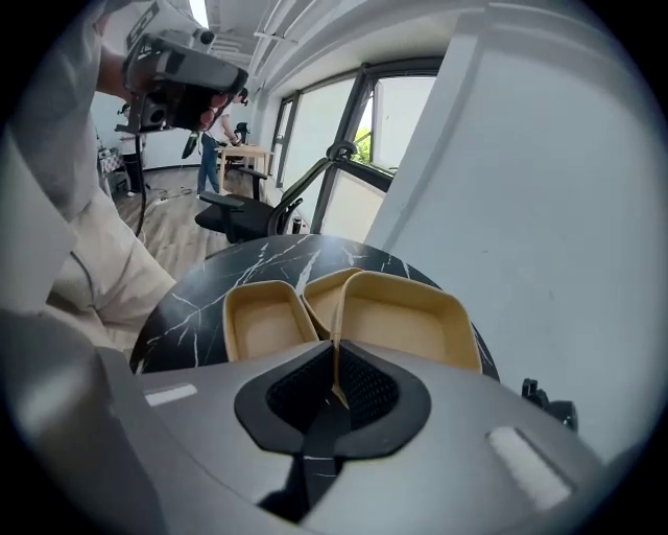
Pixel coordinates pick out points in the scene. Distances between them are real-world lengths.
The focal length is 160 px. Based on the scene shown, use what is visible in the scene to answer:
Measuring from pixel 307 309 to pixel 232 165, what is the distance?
4.414 metres

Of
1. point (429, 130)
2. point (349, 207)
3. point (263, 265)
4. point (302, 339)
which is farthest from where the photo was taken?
point (349, 207)

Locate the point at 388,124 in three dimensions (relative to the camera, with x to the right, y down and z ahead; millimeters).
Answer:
(436, -1145, 1013)

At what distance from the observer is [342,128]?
3.576 ft

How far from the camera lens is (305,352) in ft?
0.285

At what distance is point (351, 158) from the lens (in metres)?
0.911

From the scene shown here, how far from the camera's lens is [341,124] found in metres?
1.084

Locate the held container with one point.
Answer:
(402, 312)

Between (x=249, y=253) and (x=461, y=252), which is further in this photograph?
(x=461, y=252)

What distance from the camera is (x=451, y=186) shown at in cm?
42.3

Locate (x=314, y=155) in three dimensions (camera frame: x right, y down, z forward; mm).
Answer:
(-254, -1301, 1663)

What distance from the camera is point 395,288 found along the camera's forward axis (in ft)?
0.515

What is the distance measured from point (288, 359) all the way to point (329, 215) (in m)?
1.637

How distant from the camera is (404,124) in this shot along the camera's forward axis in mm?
892

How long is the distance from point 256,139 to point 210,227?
129.41 inches

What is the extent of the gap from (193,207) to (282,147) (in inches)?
71.96

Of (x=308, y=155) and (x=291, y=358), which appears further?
(x=308, y=155)

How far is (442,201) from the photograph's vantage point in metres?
0.460
